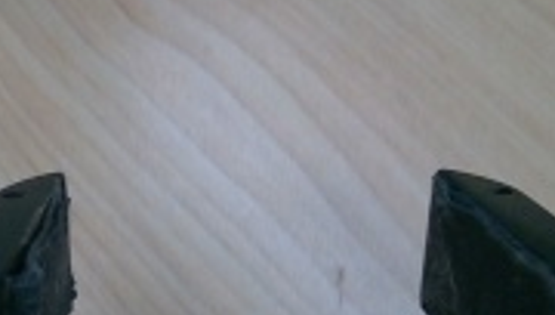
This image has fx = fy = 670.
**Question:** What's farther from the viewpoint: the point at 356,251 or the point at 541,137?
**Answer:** the point at 541,137

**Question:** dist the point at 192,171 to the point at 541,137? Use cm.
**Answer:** 10.4 centimeters

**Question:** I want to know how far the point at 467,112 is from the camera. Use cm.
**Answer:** 20.8 centimeters

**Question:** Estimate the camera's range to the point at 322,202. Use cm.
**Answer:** 18.4 centimeters

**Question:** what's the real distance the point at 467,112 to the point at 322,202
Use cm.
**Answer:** 5.6 centimeters

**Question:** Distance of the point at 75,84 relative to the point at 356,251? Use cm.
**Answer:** 9.0 centimeters

